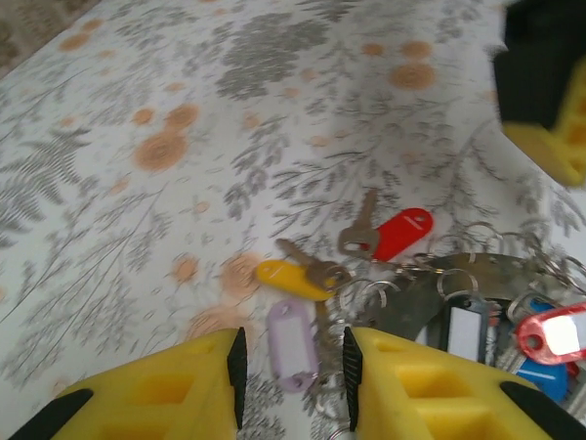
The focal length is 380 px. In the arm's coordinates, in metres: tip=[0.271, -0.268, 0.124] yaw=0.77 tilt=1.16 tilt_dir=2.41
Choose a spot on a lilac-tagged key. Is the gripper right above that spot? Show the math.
Lilac-tagged key: at (291, 342)
Going straight down, the gripper lands at: (332, 427)
Error right in the image ≈ -0.018 m
Error up in the image ≈ 0.040 m
Image right, in the arm's axes = (cos(yaw), sin(yaw)) = (cos(0.77), sin(0.77)) = (0.718, 0.696)
Image up, in the arm's axes = (-sin(yaw), cos(yaw)) = (-0.696, 0.718)
Move = error right · image right + error up · image up = -0.018 · (0.718, 0.696) + 0.040 · (-0.696, 0.718) = (-0.041, 0.016) m
New position = tip + move = (0.271, -0.268) + (-0.041, 0.016) = (0.230, -0.252) m
Distance to move = √((-0.041)² + 0.016²) = 0.044 m
Lined up (within 0.02 m)? 0.044 ≥ 0.02, so no
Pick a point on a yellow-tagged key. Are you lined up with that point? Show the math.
Yellow-tagged key: at (289, 277)
Going straight down, the gripper lands at: (332, 427)
Error right in the image ≈ -0.017 m
Error up in the image ≈ 0.074 m
Image right, in the arm's axes = (cos(yaw), sin(yaw)) = (cos(0.77), sin(0.77)) = (0.718, 0.696)
Image up, in the arm's axes = (-sin(yaw), cos(yaw)) = (-0.696, 0.718)
Move = error right · image right + error up · image up = -0.017 · (0.718, 0.696) + 0.074 · (-0.696, 0.718) = (-0.064, 0.041) m
New position = tip + move = (0.271, -0.268) + (-0.064, 0.041) = (0.207, -0.227) m
Distance to move = √((-0.064)² + 0.041²) = 0.076 m
Lined up (within 0.02 m)? 0.076 ≥ 0.02, so no
